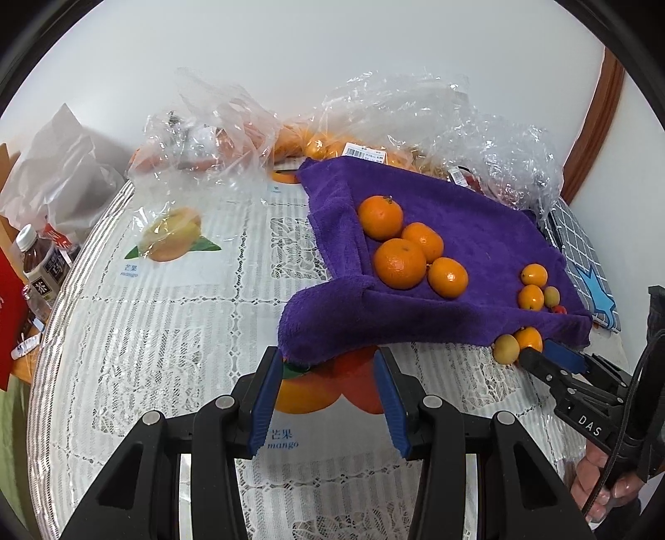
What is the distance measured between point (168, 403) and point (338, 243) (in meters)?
0.15

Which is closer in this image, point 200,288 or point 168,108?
point 200,288

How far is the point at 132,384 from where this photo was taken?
0.12 metres

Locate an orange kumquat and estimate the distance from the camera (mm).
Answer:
(530, 337), 168 mm

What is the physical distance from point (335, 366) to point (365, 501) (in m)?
0.09

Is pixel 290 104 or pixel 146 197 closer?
pixel 146 197

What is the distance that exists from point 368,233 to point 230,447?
0.654ft

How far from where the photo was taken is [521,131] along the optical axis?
25.0cm

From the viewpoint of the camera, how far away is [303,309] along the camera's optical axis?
14.4 centimetres

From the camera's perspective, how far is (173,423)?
0.07m

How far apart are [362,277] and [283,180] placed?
0.19 meters

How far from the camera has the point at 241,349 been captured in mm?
148

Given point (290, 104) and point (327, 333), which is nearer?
point (327, 333)

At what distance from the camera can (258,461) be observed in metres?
0.11

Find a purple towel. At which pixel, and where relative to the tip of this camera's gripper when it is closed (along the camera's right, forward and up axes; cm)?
(457, 216), offset (17.8, 17.8, 13.3)

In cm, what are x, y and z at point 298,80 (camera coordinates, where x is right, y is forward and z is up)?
(-4.6, 29.2, 31.7)

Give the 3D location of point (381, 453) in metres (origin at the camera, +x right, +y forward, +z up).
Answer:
(0.031, 0.123, -0.096)

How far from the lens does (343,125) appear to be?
31.5cm

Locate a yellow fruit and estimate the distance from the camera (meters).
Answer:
(506, 349), 0.168 meters

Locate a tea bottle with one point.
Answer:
[38, 266]

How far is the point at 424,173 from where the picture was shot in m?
0.33
